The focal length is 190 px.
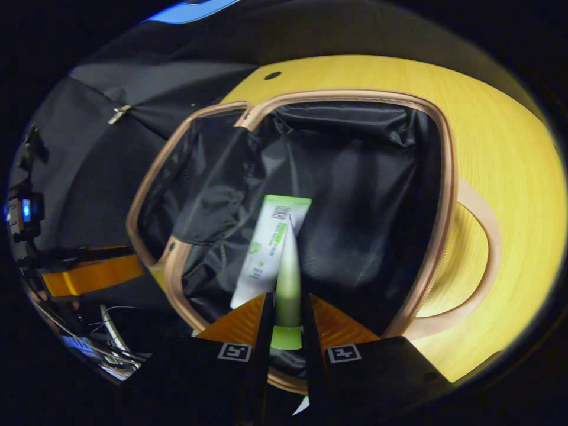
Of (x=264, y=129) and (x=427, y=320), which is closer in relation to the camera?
(x=427, y=320)

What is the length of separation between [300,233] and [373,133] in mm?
147

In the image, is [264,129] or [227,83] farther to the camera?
[227,83]

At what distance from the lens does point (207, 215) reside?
0.196 metres

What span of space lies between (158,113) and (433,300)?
2.839ft

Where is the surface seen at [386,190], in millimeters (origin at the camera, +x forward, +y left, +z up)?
(162, -99, 25)

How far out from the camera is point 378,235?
6.09 inches

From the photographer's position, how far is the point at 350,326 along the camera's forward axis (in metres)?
0.085

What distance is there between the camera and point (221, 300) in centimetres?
18.5

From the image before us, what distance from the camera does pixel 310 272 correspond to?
172 mm

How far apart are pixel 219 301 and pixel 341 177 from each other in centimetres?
20.8

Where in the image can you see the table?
[514,147]

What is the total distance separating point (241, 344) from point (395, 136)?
0.744 ft

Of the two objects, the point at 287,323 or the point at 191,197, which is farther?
the point at 191,197

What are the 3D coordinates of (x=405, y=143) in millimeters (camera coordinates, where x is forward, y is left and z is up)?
(152, -124, 82)

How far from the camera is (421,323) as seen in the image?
0.124 m

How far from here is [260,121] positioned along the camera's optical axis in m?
0.215

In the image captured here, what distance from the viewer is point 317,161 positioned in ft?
0.720

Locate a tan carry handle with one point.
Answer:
(495, 248)
